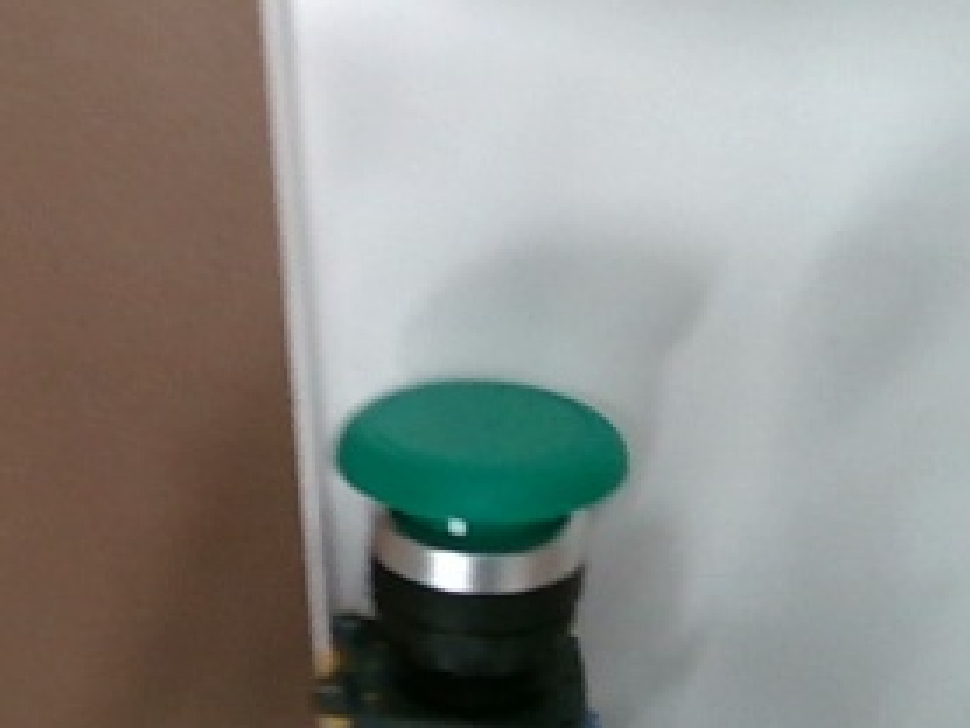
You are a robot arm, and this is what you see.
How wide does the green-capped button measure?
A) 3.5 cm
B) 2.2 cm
A
